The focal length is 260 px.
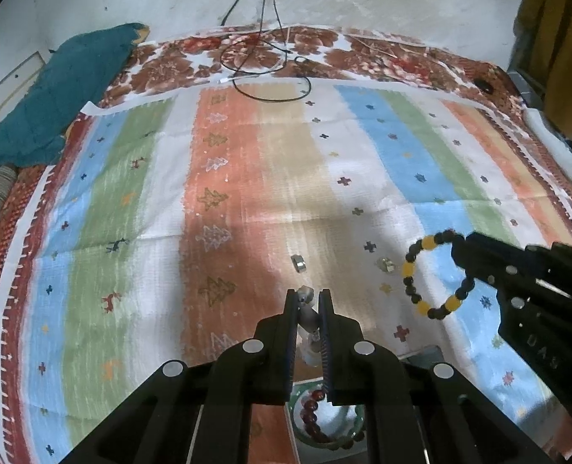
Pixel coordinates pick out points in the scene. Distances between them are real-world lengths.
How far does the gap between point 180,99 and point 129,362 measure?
1.731ft

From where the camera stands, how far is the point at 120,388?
0.196m

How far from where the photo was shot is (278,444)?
0.593 feet

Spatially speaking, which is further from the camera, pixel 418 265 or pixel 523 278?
pixel 418 265

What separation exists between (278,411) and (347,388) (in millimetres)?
189

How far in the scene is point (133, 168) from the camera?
0.376 meters

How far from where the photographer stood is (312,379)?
21.9 centimetres

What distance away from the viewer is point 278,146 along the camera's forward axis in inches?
16.21

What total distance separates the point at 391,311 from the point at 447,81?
868 mm

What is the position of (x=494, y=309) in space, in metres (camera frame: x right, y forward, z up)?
(0.284, 0.256, -0.107)

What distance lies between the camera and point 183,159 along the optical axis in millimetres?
385

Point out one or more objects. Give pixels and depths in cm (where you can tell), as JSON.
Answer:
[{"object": "black cable", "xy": [270, 64]}, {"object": "clear-bead bracelet", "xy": [309, 320]}, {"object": "dark red bracelet", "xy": [314, 410]}, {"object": "teal pillow", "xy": [56, 98]}, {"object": "striped cloth", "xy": [261, 177], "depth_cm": 37.0}, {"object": "silver ring", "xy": [299, 262]}]

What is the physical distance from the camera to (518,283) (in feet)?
0.271

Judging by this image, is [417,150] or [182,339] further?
[417,150]

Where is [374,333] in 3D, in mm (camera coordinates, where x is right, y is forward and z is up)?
(95, 254, -111)

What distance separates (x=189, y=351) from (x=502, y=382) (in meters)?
0.380

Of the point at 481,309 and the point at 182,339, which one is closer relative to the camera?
the point at 182,339

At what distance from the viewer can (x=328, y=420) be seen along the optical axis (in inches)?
7.80
